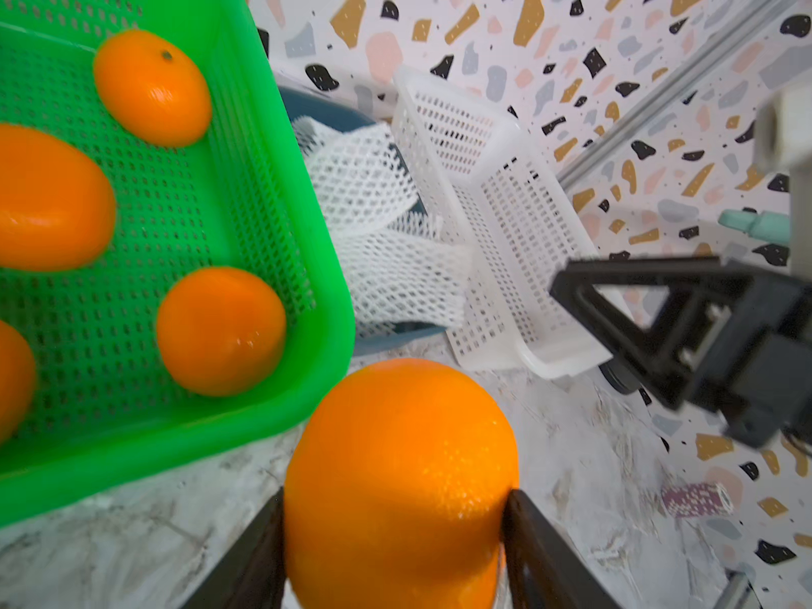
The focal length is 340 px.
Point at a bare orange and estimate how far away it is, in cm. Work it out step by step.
Pixel: (150, 83)
Edges: (119, 123), (186, 56)
Span in pixels = sqrt((186 - 119)^2 + (123 - 56)^2) = 95 px
Real span: about 6.9 cm
Distance from the camera = focal length * real span / span in pixels = 340 * 6.9 / 95 = 24.7 cm
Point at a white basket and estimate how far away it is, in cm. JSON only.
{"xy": [485, 180], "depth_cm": 52.4}
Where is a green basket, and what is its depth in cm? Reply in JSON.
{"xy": [218, 201], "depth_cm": 28.8}
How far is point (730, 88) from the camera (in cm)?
54.7
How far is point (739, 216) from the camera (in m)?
0.430
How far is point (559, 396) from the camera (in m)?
0.457
